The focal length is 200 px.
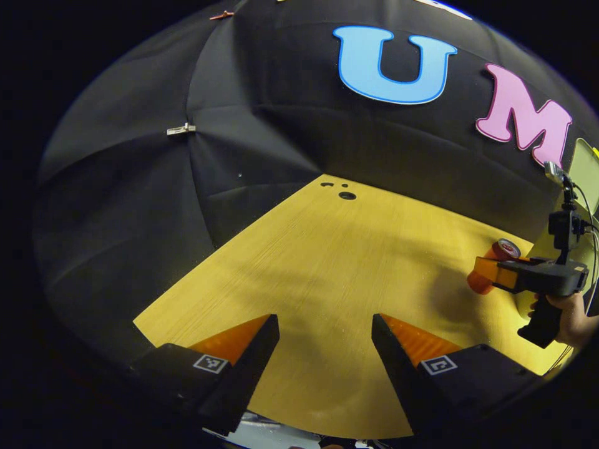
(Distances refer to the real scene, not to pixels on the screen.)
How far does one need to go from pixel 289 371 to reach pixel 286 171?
0.691 metres

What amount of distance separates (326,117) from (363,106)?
124 millimetres

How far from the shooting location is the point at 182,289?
28.5 centimetres

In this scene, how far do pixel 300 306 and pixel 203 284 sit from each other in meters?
0.169

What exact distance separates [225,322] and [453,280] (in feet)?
1.418

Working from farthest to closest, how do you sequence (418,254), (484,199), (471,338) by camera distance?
(484,199)
(418,254)
(471,338)

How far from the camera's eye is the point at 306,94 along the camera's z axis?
0.504m

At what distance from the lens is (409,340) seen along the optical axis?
0.090 metres

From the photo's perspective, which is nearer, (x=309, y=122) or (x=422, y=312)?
(x=422, y=312)

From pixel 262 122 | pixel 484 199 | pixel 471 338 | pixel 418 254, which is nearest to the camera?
pixel 471 338

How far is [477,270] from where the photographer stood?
0.242 meters

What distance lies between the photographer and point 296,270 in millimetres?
344

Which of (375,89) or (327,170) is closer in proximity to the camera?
(375,89)

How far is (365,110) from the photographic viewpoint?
46.6 centimetres

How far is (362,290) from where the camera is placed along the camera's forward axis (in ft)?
0.996

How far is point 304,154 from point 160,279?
78.7 cm

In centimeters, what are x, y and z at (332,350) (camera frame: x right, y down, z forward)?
(3.8, 18.8, 21.2)

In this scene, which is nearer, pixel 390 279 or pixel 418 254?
pixel 390 279

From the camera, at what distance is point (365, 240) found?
42.6cm

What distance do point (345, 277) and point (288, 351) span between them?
0.176 m

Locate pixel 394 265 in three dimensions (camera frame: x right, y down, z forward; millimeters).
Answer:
(185, 93, 355)

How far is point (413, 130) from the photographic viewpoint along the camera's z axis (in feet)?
1.428

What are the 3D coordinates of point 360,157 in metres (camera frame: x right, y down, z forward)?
(0.191, -0.249, 0.592)
